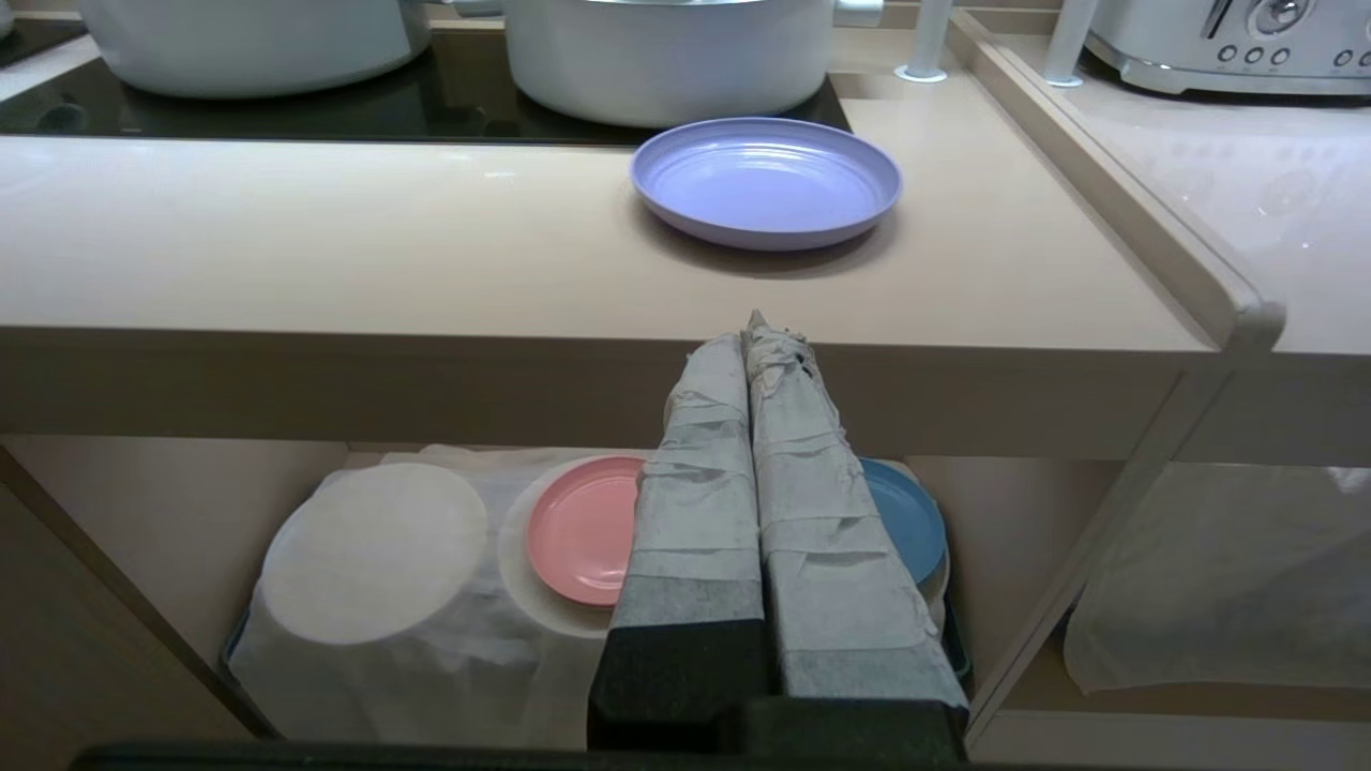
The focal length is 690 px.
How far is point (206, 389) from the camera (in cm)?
41.8
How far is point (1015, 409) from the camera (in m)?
0.415
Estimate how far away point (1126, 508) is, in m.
0.507
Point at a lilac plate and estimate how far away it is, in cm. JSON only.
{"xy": [764, 183], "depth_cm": 52.9}
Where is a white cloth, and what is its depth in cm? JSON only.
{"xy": [1225, 601], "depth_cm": 74.7}
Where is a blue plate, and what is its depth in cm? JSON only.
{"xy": [906, 507], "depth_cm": 78.0}
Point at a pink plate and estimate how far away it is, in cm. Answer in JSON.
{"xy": [578, 539], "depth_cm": 76.4}
